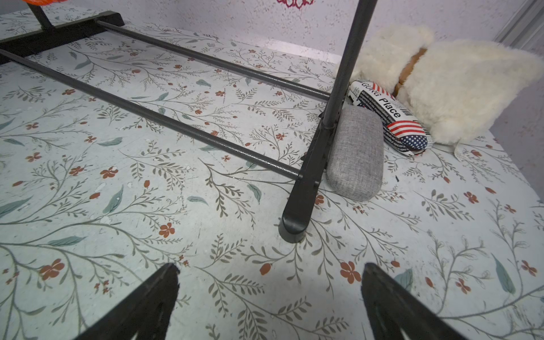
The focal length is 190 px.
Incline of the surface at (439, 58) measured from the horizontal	37°
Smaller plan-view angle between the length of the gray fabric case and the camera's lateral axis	68°
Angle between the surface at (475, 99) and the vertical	31°
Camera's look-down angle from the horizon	50°
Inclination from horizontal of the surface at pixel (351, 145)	8°
